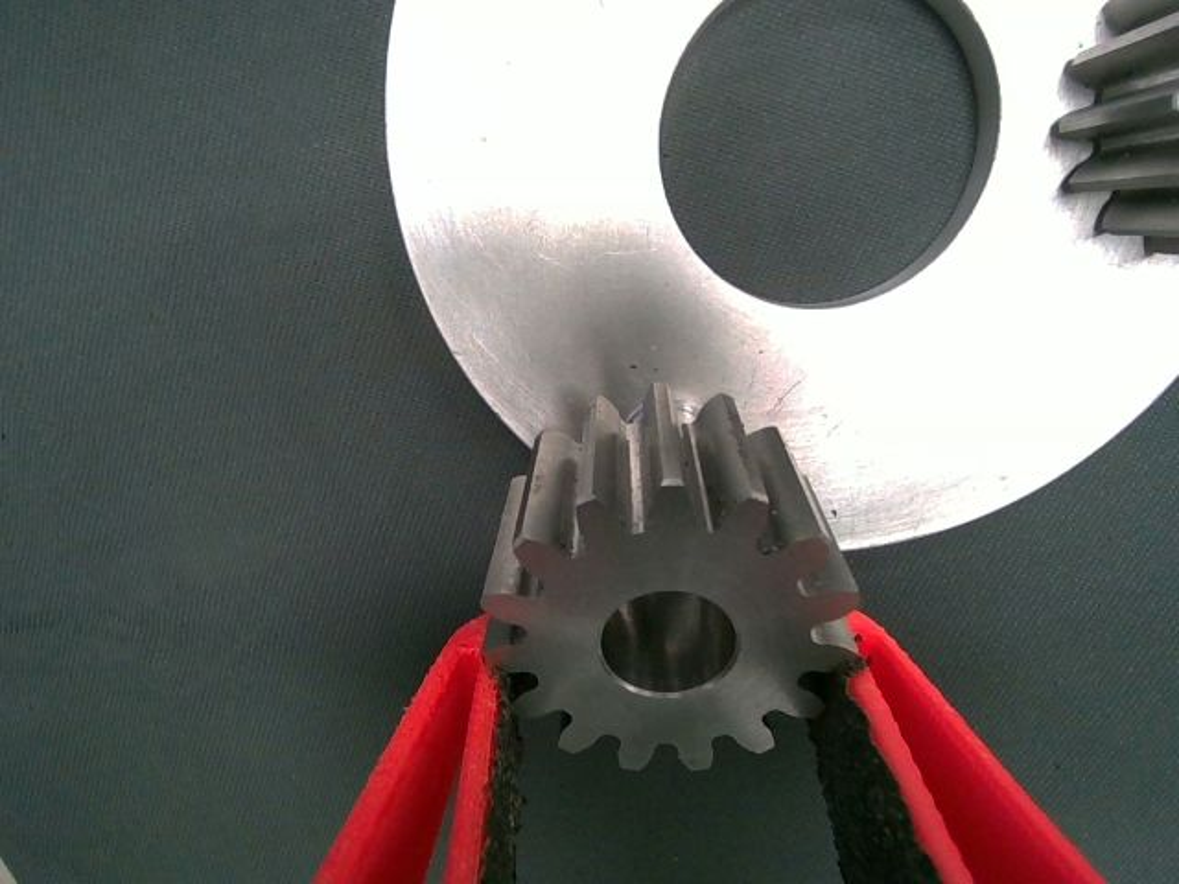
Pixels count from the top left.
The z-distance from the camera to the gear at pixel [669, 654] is 8.5 centimeters.
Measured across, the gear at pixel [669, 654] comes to 3.9 centimeters.
